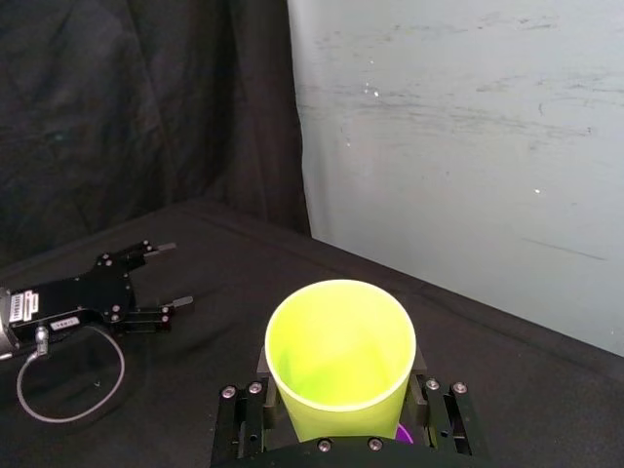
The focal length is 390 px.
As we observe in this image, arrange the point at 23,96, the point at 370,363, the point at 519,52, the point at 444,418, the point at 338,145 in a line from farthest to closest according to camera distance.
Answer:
the point at 338,145 > the point at 23,96 > the point at 519,52 > the point at 370,363 > the point at 444,418

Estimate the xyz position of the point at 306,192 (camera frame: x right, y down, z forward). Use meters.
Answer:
(-0.025, -0.128, 1.038)

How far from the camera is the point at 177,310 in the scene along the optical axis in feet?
1.196

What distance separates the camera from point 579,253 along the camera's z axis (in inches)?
23.40

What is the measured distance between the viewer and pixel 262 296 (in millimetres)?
513

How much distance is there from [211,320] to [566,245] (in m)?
0.552

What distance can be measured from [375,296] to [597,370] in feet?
1.031

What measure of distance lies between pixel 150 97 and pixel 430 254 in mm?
641

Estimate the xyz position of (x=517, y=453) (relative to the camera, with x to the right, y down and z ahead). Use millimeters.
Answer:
(156, 165, 294)

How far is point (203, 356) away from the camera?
42.5 centimetres

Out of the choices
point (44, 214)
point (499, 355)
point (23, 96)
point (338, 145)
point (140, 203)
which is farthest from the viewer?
point (338, 145)

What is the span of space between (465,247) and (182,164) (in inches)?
23.82

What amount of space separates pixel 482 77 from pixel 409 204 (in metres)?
0.281

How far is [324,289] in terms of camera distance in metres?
0.168

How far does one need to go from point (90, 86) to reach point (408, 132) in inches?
22.74

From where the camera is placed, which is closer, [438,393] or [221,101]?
[438,393]

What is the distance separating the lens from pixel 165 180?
2.656 ft

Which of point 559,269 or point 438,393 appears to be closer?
point 438,393

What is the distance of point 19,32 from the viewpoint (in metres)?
0.591

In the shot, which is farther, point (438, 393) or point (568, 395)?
point (568, 395)

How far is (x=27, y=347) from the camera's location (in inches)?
13.35

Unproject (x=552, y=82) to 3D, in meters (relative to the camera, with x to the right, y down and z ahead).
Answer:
(0.331, -0.221, 0.532)

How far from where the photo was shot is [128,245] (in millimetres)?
694
